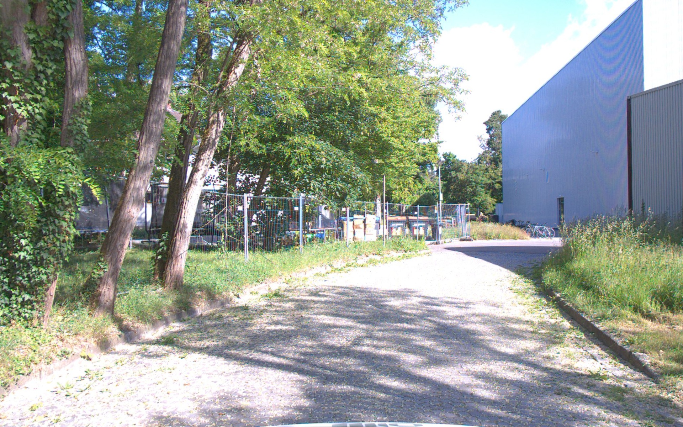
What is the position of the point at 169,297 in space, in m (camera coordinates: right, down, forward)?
(-2.86, 1.34, 9.24)

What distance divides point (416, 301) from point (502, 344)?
3.41 metres

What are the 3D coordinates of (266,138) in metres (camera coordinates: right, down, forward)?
(-2.62, -2.23, 18.65)

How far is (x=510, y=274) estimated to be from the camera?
15.1 metres

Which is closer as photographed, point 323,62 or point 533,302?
point 323,62

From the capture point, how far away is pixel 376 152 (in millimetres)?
39840

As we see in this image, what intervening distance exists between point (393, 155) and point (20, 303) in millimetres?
27724

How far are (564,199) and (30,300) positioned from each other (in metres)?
52.8

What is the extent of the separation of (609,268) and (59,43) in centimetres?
838

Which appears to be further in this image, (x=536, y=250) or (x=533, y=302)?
(x=536, y=250)

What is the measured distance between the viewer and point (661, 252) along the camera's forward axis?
988 cm

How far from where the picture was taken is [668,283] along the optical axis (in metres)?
8.31

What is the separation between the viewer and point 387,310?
9.45 m

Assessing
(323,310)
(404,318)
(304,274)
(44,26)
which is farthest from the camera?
(304,274)

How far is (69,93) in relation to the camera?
571 centimetres

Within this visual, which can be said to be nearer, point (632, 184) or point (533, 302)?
point (533, 302)

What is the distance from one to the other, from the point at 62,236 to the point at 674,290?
7985 mm

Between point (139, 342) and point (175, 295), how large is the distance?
184cm

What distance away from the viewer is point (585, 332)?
25.7ft

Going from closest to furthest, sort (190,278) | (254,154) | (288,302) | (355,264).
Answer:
(288,302) → (190,278) → (355,264) → (254,154)

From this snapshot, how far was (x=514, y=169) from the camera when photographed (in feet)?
248

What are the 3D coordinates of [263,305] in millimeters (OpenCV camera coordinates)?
(-1480, 1600, 10166)

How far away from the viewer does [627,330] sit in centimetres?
731
